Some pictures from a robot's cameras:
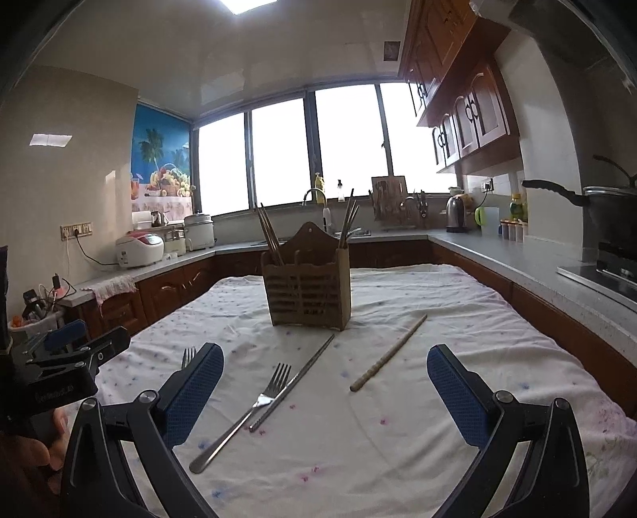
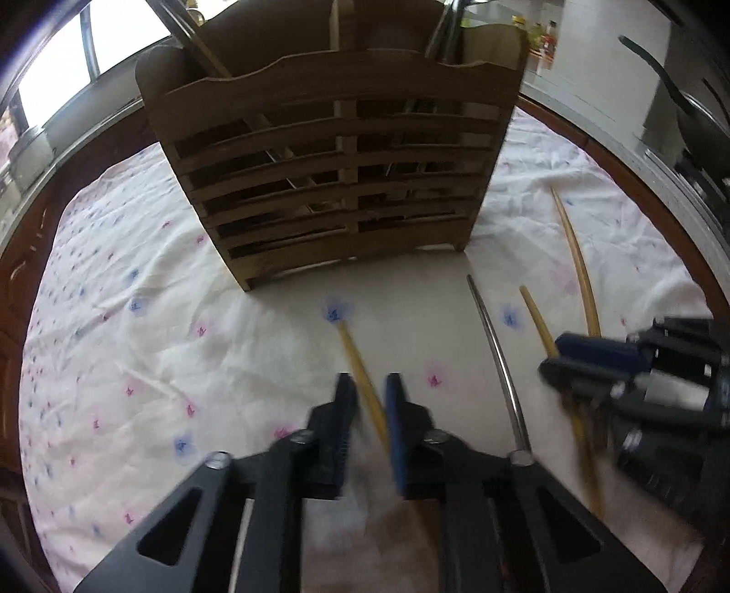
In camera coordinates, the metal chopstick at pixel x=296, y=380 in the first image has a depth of 281 mm.
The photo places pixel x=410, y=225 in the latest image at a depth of 144 mm.
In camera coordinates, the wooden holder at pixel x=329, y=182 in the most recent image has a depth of 110 mm.
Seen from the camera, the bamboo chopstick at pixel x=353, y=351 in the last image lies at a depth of 133 mm.
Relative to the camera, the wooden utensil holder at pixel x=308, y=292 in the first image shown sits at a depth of 421 mm.
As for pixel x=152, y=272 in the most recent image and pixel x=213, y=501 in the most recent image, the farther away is pixel x=152, y=272 in the most recent image.
